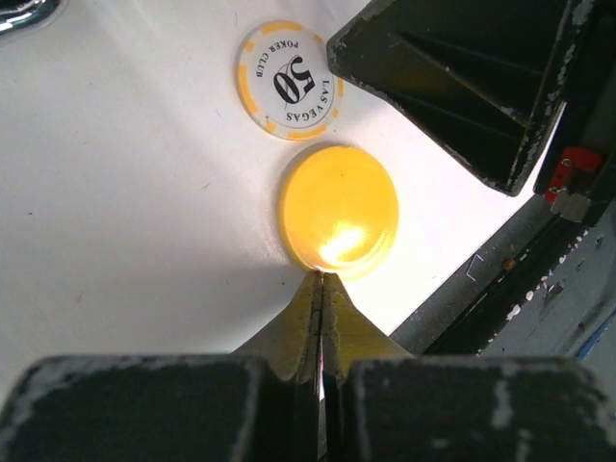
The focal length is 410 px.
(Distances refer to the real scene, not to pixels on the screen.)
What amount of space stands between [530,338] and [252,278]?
0.513ft

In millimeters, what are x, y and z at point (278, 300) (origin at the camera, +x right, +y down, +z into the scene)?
(-10, 25, 148)

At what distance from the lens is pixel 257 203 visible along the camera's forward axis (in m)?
0.143

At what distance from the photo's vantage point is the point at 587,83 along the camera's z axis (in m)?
0.076

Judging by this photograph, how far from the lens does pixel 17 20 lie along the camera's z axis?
0.338 ft

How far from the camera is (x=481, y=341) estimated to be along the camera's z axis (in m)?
0.195

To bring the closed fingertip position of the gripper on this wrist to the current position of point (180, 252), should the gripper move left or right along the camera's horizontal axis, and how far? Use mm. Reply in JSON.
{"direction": "left", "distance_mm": 45}

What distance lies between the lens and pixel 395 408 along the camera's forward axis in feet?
0.102

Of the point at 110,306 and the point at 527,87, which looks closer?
the point at 527,87

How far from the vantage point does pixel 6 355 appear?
11.2 centimetres

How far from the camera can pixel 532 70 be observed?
94mm

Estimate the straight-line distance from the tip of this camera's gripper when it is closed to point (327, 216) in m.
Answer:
0.024

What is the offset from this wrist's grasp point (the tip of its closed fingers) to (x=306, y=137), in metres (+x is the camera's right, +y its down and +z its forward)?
(-0.006, -0.052, 0.001)

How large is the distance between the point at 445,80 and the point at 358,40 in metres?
0.031

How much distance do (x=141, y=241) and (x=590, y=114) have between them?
0.392 feet

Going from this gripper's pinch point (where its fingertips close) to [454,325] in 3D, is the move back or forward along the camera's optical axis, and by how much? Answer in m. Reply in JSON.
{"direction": "forward", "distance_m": 0.058}

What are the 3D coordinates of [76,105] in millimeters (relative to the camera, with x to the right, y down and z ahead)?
(-64, -35, 117)

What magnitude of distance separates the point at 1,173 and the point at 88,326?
47 millimetres

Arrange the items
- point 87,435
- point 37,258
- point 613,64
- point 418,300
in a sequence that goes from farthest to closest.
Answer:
point 418,300
point 37,258
point 613,64
point 87,435

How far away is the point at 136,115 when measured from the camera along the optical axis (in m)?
0.124

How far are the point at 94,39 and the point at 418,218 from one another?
0.430 feet

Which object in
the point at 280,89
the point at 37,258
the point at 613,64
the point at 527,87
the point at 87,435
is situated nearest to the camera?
the point at 87,435

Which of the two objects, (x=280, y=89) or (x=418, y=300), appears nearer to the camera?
(x=280, y=89)

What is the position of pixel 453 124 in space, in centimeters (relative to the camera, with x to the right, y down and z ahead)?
(4.2, -3.0, 11.6)

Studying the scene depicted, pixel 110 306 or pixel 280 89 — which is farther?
pixel 280 89

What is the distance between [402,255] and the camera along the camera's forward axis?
0.172 meters
